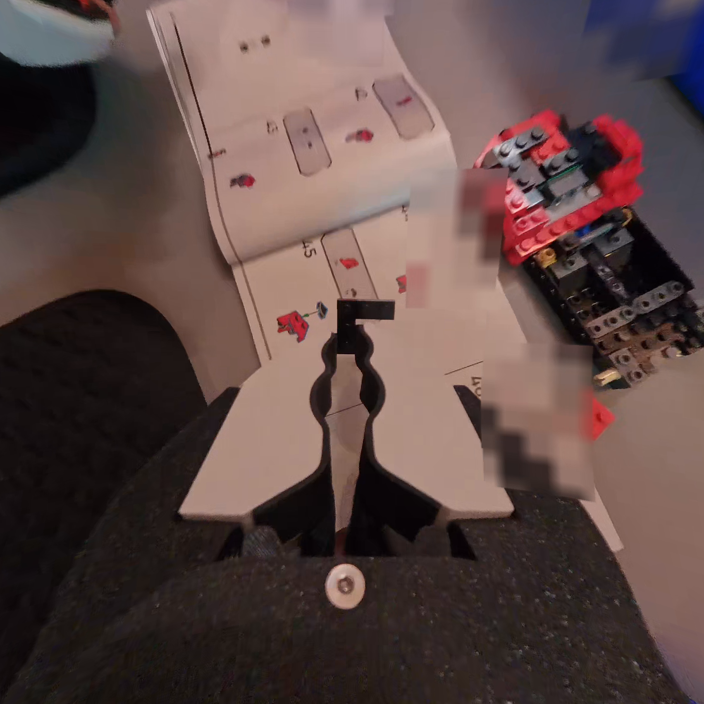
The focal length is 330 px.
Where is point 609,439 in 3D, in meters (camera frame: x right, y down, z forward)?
(0.117, 0.040, 0.153)

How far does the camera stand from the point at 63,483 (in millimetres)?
148

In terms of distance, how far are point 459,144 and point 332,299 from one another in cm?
11.0

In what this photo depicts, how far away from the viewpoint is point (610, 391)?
0.513 ft

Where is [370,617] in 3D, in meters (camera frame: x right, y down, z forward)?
(0.002, 0.037, 0.046)

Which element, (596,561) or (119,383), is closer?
(596,561)

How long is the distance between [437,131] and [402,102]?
28mm

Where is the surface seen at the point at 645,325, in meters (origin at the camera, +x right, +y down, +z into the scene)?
(0.133, -0.012, 0.152)

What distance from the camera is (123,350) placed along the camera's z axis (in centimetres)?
15.7

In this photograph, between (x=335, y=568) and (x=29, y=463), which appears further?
(x=29, y=463)

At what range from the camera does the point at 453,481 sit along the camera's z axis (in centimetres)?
6.9

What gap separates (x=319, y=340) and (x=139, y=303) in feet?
0.372

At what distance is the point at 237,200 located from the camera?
170 mm

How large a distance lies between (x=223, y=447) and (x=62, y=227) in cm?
20.4

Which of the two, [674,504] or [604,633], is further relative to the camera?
[674,504]

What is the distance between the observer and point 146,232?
0.617 feet

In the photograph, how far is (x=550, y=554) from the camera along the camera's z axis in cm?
5.7

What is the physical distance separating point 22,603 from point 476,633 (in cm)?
19.7

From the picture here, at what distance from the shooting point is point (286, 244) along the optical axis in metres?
0.177

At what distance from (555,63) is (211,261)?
220mm

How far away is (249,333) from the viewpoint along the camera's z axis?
0.570 feet
